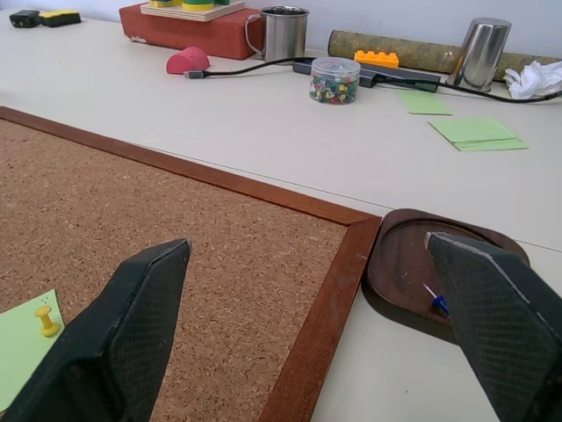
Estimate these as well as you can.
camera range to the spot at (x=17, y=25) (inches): 25
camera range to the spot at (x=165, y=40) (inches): 22
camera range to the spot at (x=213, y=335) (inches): 7
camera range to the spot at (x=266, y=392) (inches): 6
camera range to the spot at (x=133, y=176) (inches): 10
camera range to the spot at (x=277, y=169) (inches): 12
